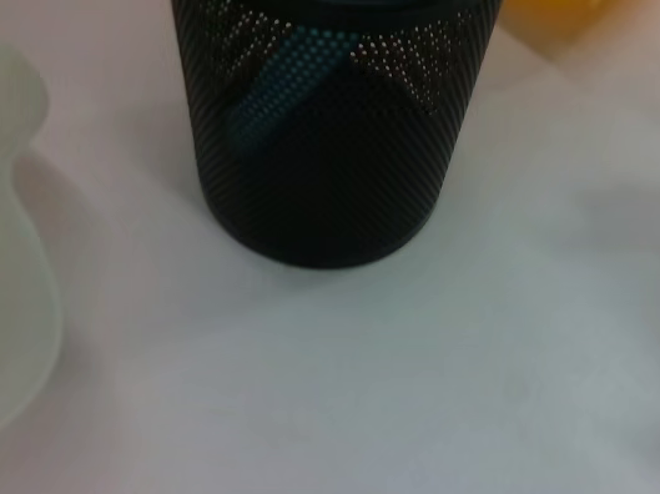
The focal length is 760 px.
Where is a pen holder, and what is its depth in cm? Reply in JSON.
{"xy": [325, 122], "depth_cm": 18.1}
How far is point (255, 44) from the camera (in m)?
0.163
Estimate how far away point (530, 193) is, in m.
0.257
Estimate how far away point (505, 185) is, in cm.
25.8
